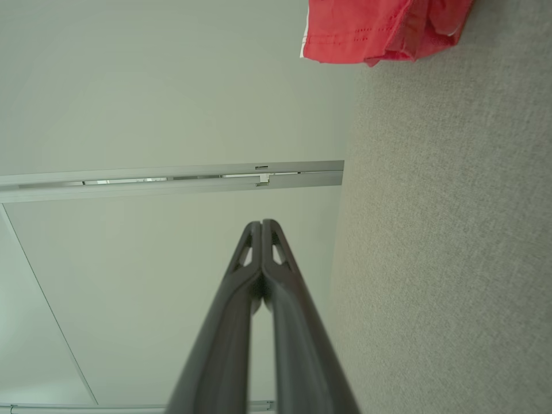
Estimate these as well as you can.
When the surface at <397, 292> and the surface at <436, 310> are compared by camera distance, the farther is the surface at <397, 292>.
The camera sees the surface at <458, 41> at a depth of 0.147 metres.
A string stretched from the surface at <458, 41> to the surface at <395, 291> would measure 0.181 metres.
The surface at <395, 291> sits 0.242 metres from the camera.
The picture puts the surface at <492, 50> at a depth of 0.129 metres.
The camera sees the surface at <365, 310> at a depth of 0.310 metres.
